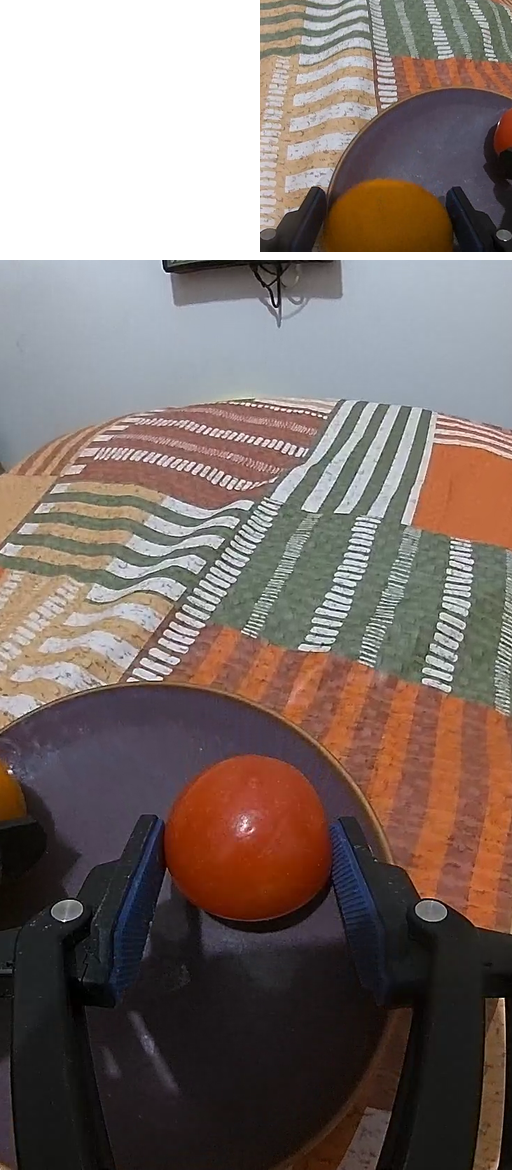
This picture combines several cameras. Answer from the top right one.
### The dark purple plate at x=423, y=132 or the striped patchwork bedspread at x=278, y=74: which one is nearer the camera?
The nearer one is the dark purple plate.

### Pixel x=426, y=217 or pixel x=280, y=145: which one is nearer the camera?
The nearer one is pixel x=426, y=217.

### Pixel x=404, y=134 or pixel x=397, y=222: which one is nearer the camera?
The nearer one is pixel x=397, y=222.

